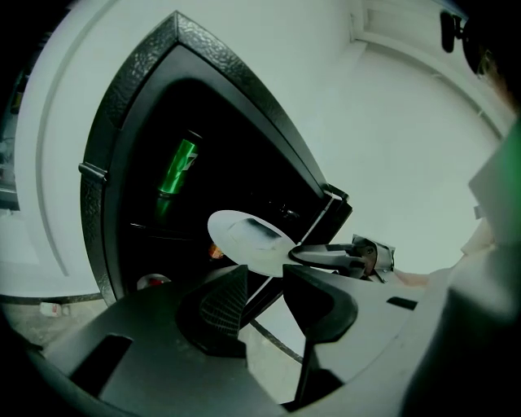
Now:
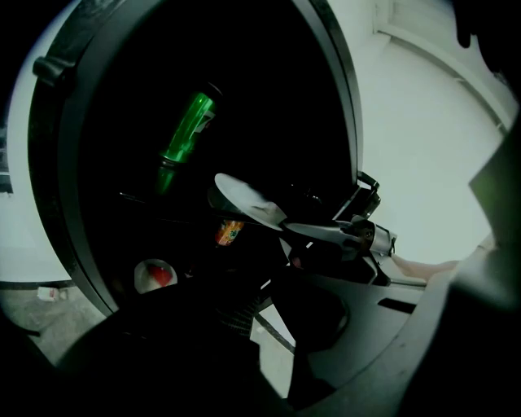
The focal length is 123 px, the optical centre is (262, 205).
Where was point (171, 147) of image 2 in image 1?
[165, 183]
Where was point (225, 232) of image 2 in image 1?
[217, 247]
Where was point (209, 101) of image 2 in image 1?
[192, 145]
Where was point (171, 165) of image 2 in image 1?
[167, 196]
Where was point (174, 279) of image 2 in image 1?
hidden
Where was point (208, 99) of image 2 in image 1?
[191, 144]
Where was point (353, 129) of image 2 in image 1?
[300, 161]
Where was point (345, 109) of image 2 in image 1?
[285, 151]
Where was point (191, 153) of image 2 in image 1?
[182, 186]
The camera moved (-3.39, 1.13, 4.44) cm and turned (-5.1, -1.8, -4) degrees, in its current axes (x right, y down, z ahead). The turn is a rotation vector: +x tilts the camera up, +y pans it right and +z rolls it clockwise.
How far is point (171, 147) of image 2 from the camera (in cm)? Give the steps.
Match in image 1: (165, 183)
Lens distortion: too large to triangulate
Estimated depth ≈ 12.7 cm
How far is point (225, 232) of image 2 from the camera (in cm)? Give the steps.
Match in image 1: (217, 247)
Lens distortion: small
Corrected for the turn = (217, 247) rotated by (5.1, 1.8, 4) degrees = (220, 232)
Parallax in x = 220 − 225 = -5 px, too small to triangulate
Estimated depth ≈ 32.2 cm
